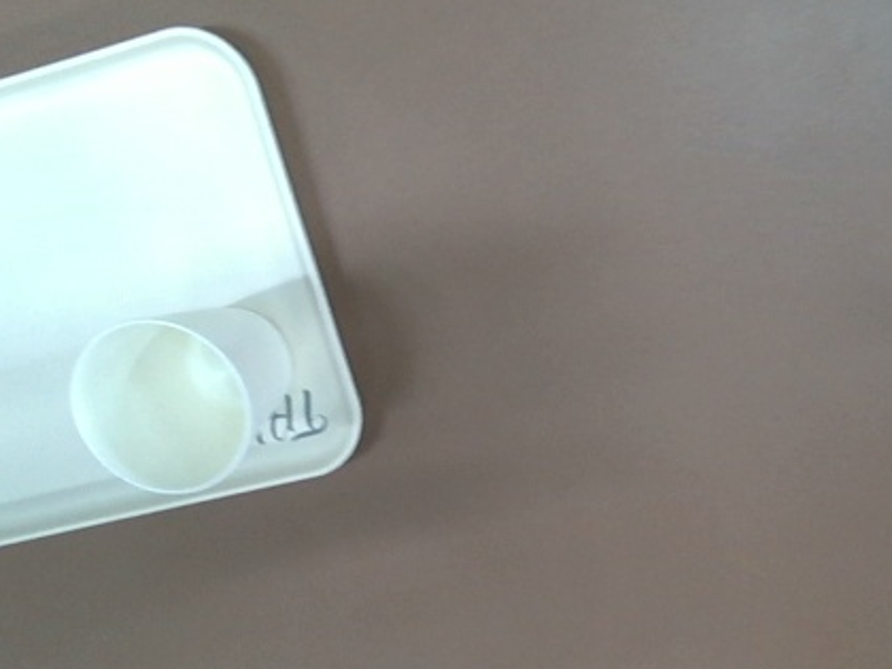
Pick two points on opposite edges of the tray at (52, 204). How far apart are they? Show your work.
Real size ≈ 22.5 cm
Edge pixels: (20, 75), (118, 517)
Size in the image = √((118 − 20)² + (517 − 75)²) = 453 px
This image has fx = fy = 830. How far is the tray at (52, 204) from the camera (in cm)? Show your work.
Distance = focal length × real size / size in the image = 830 × 22.5 / 453 = 41.2 cm
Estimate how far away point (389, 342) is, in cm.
41.3
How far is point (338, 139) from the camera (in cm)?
38.7
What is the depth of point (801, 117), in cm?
37.2
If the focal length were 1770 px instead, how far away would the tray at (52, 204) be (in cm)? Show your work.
Distance = focal length × real size / size in the image = 1770 × 22.5 / 453 = 87.9 cm
